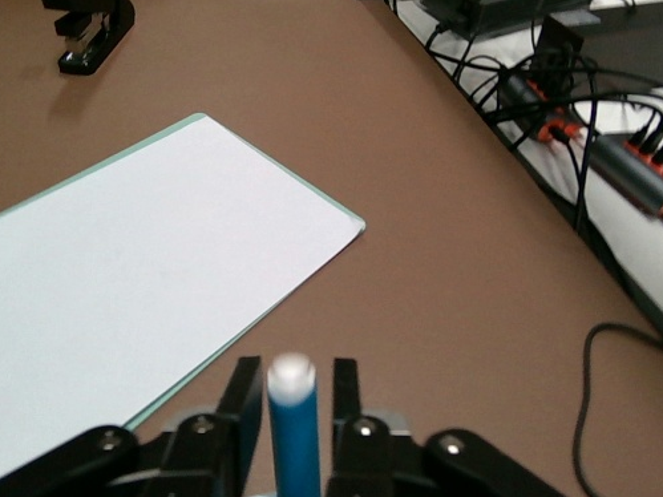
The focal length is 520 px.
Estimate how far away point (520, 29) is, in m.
0.719
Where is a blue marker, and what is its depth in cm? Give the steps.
Location: (291, 380)
Edge pixels: (273, 437), (317, 435)
Span in pixels = sqrt((317 - 273)^2 + (437 - 435)^2) = 44 px
Physical span: about 1.3 cm
Distance = focal length * physical span / span in pixels = 520 * 1.3 / 44 = 15.4 cm
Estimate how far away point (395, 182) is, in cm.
47.2
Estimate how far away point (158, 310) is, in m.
0.359
